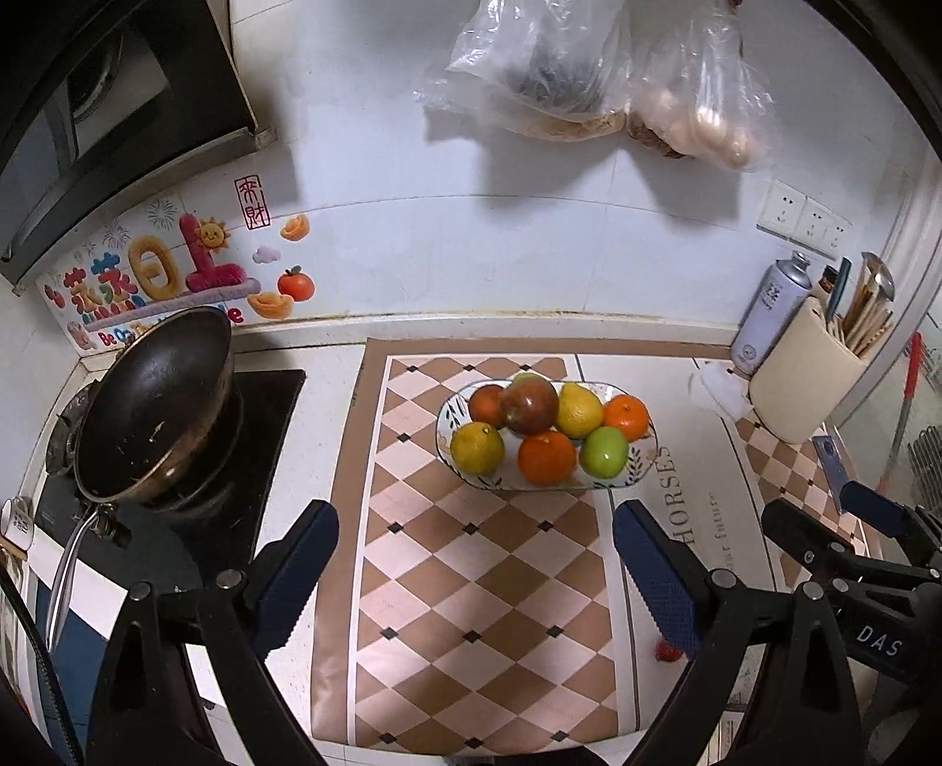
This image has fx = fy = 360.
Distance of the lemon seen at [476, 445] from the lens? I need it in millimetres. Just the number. 382
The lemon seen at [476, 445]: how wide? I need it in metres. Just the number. 0.059
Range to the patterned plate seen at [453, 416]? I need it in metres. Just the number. 0.456
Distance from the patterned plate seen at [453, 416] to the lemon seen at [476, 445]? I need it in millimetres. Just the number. 84
